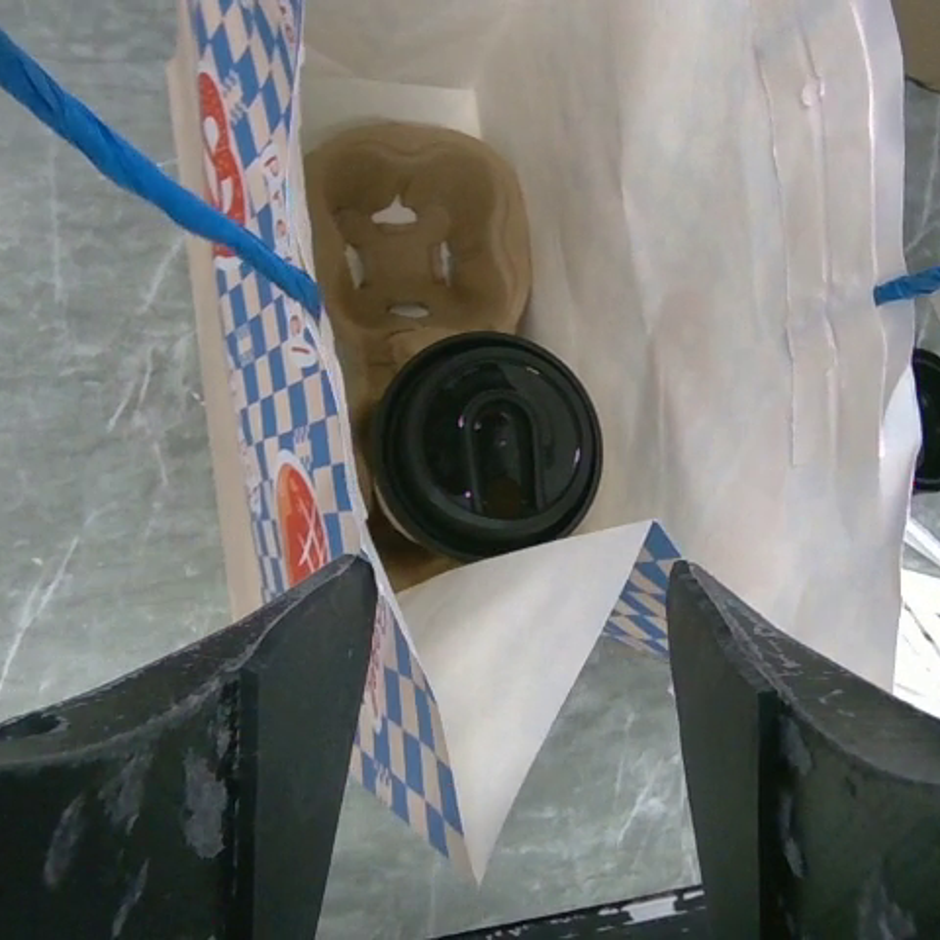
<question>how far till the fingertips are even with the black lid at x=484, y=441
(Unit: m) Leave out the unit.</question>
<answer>0.125</answer>
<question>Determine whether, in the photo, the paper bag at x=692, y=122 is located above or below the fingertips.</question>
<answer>above</answer>
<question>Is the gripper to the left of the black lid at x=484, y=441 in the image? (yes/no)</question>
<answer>no</answer>
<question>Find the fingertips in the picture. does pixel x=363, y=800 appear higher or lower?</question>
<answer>lower</answer>
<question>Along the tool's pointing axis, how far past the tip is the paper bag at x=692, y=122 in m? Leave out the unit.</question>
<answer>0.171</answer>
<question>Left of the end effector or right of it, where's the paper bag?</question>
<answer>right</answer>
